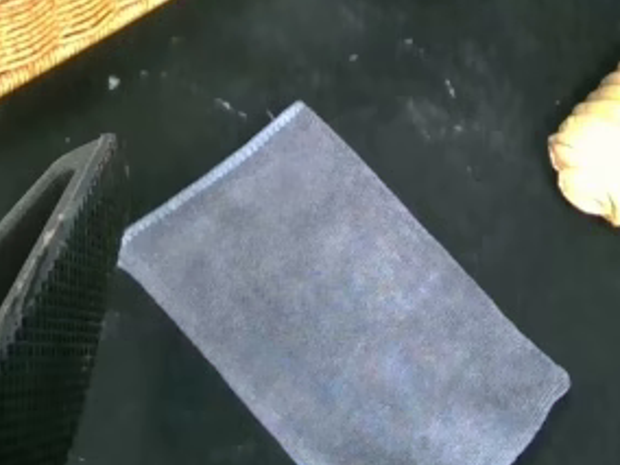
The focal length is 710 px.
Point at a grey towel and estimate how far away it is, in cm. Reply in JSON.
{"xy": [343, 328], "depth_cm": 29.8}
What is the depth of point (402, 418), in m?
0.283
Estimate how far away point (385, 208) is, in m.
0.331
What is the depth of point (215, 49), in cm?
36.1
